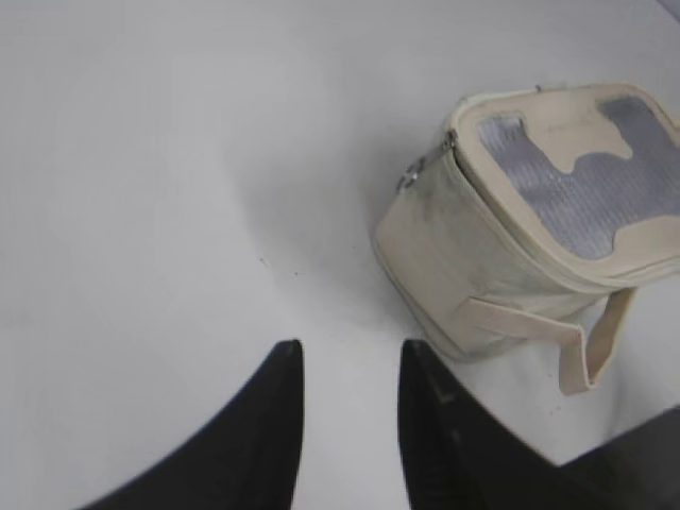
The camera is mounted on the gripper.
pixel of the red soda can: No red soda can in view.
